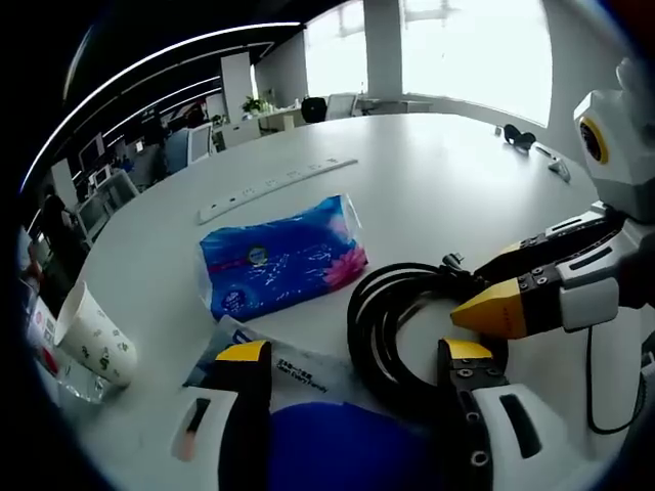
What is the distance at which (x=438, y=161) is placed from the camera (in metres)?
0.379

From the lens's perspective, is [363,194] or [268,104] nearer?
[363,194]

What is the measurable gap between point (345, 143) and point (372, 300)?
1.522 ft

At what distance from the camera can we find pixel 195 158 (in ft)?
4.541

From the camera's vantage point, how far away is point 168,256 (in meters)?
0.210

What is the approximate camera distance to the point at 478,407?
4.7 cm

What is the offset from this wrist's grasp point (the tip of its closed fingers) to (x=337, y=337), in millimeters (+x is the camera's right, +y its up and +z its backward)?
(-4, -5, -9)

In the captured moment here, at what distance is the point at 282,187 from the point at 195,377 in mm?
285

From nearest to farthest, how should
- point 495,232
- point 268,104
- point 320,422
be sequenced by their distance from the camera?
point 320,422, point 495,232, point 268,104

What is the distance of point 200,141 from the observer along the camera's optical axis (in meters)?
1.381

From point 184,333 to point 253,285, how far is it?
0.078m

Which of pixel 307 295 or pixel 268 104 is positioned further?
pixel 268 104

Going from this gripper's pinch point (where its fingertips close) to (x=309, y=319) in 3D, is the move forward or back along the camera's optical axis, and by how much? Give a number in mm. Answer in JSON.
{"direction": "forward", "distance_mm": 20}

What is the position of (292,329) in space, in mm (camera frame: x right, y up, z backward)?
(-38, -54, -139)

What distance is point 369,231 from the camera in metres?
0.215

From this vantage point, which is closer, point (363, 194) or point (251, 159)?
point (363, 194)

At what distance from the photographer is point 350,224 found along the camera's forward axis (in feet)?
0.589

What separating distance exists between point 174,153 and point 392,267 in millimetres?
2054

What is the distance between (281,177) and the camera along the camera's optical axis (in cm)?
34.5

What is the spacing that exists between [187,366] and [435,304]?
0.192m

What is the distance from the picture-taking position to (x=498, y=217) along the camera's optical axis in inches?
8.87

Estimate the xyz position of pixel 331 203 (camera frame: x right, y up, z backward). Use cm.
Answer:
(-1.4, 4.2, -18.3)

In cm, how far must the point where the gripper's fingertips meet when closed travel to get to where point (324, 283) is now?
4.7

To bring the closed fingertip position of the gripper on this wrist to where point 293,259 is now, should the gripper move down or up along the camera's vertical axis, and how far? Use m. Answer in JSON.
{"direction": "up", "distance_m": 0.044}

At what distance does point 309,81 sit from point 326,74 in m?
0.599

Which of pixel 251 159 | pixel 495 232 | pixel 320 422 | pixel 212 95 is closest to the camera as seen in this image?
pixel 320 422

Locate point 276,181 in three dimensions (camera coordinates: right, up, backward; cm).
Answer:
(-11.9, 11.7, -33.5)
